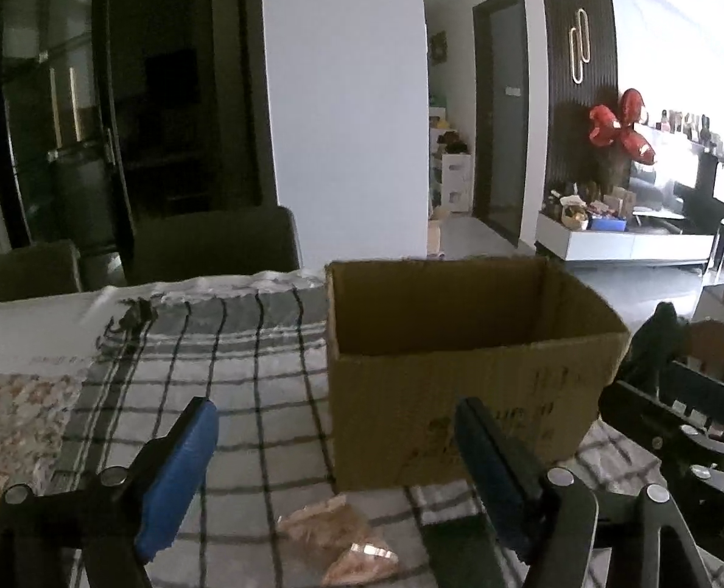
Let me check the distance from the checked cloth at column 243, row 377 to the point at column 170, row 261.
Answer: The distance separating the checked cloth at column 243, row 377 and the point at column 170, row 261 is roughly 42 centimetres.
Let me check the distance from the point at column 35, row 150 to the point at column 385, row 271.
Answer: The distance separating the point at column 35, row 150 and the point at column 385, row 271 is roughly 186 centimetres.
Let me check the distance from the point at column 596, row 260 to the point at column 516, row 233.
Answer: The distance separating the point at column 596, row 260 and the point at column 516, row 233 is roughly 82 centimetres.
